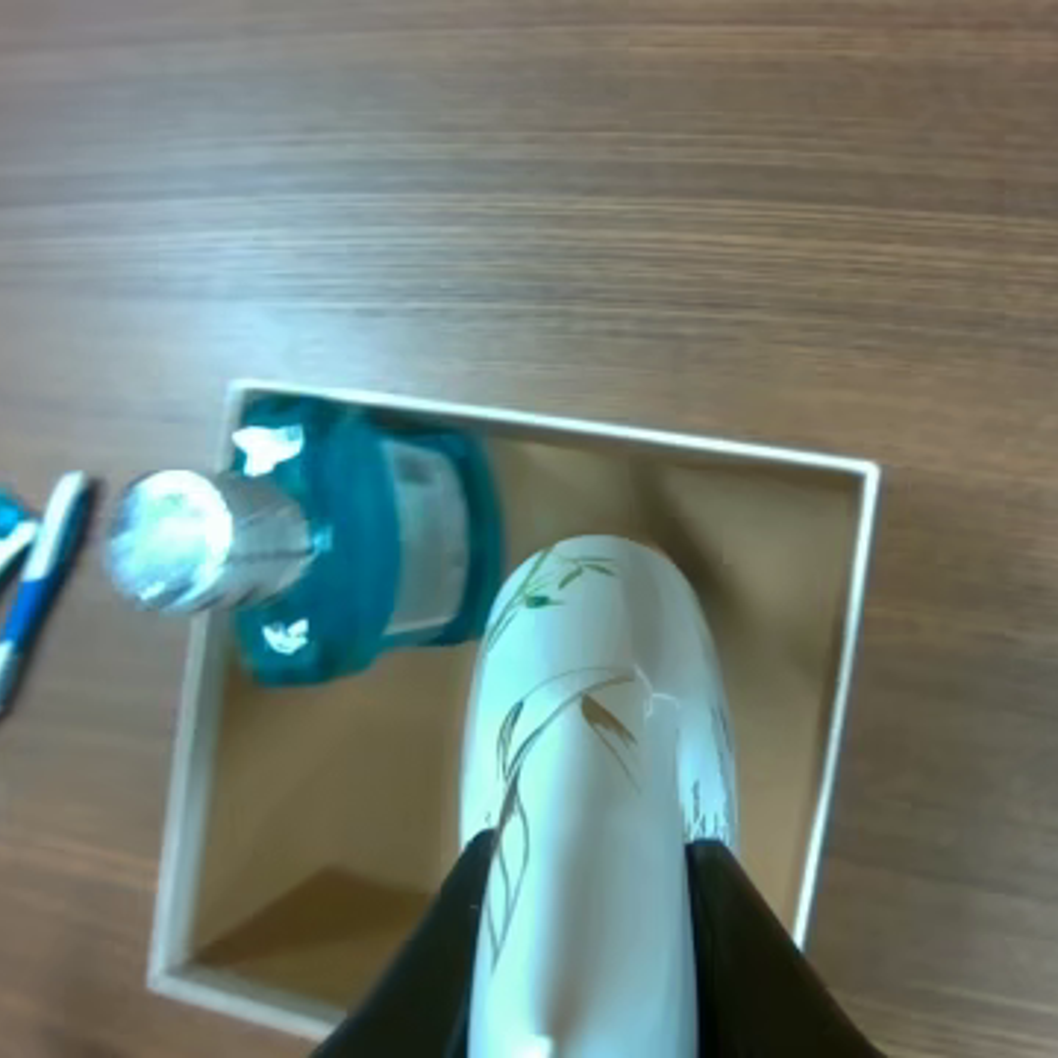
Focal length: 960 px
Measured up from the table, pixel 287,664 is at 5.2 inches.
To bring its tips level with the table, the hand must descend 10.2 inches.
